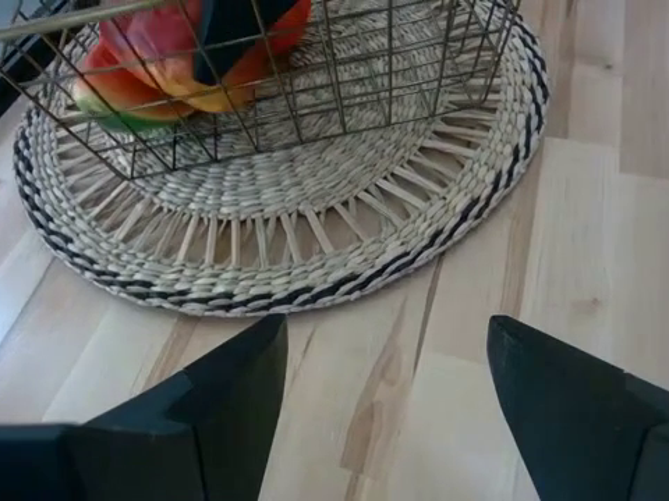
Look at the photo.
[request] How far does the camera sit from the surface at (275,100)? Answer in a sentence.
[reply] The picture puts the surface at (275,100) at a depth of 32.5 centimeters.
[request] Estimate the distance from the camera to the round woven mat at (315,238). Answer in a sentence.
[reply] The distance between the lens and the round woven mat at (315,238) is 26.7 centimeters.
[request] Depth of the surface at (82,285) from the viewer? Answer in a sentence.
[reply] From where the picture was taken, the surface at (82,285) is about 27.7 centimeters away.
[request] The surface at (297,458) — depth? Answer in a sentence.
[reply] The surface at (297,458) appears at a camera distance of 21.1 centimeters.
[request] From the camera, how far is the surface at (540,134)? Answer in a sentence.
[reply] The surface at (540,134) has a depth from the camera of 27.9 centimeters.
[request] Roughly how far is the surface at (133,267) from the round woven mat at (315,238) in the actual scene? Answer in a sentence.
[reply] The distance from the surface at (133,267) to the round woven mat at (315,238) is 10.9 centimeters.
